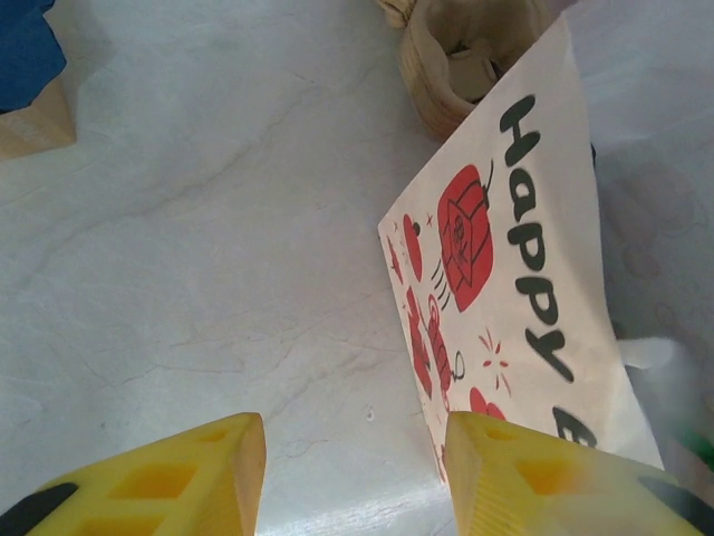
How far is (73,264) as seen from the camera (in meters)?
0.33

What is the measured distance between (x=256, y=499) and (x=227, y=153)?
12.18 inches

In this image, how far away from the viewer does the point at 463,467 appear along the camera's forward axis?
81 millimetres

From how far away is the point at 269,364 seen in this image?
0.33 m

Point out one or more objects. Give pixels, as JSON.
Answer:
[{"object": "brown cardboard cup carrier", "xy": [456, 66]}]

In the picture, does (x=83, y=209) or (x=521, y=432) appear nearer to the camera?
(x=521, y=432)

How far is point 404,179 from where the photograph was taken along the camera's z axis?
368 mm

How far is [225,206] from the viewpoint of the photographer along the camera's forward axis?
346mm

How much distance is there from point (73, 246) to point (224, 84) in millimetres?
174

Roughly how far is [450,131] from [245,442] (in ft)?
0.96

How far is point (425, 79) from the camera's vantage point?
302 millimetres

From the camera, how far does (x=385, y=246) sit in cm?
32.8

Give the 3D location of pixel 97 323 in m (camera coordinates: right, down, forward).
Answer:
(-0.187, 0.040, 0.321)

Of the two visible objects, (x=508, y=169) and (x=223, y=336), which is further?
(x=223, y=336)

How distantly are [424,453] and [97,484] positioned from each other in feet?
1.03

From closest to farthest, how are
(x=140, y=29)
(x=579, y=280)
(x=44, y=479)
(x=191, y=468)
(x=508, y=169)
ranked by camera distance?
(x=191, y=468) < (x=579, y=280) < (x=508, y=169) < (x=44, y=479) < (x=140, y=29)

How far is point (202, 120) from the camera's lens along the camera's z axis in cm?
35.3

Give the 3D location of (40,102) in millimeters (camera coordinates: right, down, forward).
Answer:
(-208, -112, 291)
